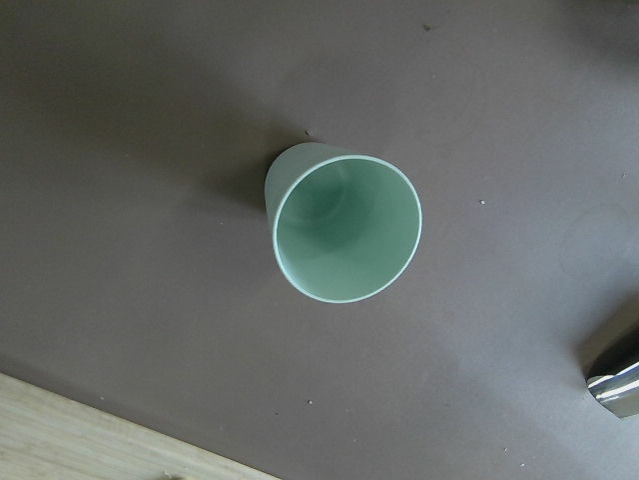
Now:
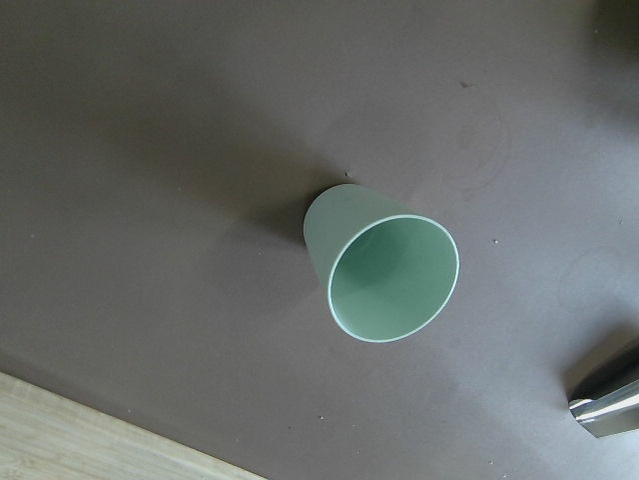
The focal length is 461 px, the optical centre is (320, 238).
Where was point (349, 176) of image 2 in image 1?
[310, 134]
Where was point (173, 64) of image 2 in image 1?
[104, 20]
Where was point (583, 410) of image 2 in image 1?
[604, 388]
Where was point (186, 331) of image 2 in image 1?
[152, 310]
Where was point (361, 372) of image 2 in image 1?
[349, 351]
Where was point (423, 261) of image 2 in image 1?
[389, 216]
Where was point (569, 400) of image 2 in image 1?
[587, 377]
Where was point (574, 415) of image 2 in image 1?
[594, 394]
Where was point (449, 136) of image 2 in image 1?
[417, 86]
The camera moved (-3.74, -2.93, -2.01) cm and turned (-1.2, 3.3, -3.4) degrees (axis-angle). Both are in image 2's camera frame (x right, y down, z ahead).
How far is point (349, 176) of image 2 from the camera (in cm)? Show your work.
Same point in image 1: (310, 134)
Lens distortion: small
Without the rotation = (310, 134) rotated by (1.2, -3.3, 3.4) degrees = (290, 122)
Shift in x = 290 - 349 = -59 px
Pixels from centre = 290 - 320 = -30 px
Depth = (focal length * move right - pixels from centre * move ahead) / shift = (461 * (-3.74) - (-30) * (-2.01)) / (-59) = (-1724.14 - 60.3) / (-59) = -1784.44 / (-59) = 30.2 cm
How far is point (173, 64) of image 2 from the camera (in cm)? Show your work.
Same point in image 1: (104, 20)
Lens distortion: small
Without the rotation = (104, 20) rotated by (1.2, -3.3, 3.4) degrees = (82, -12)
Shift in x = 82 - 173 = -91 px
Pixels from centre = 82 - 320 = -238 px
Depth = (focal length * move right - pixels from centre * move ahead) / shift = (461 * (-3.74) - (-238) * (-2.01)) / (-91) = (-1724.14 - 478.38) / (-91) = -2202.52 / (-91) = 24.2 cm
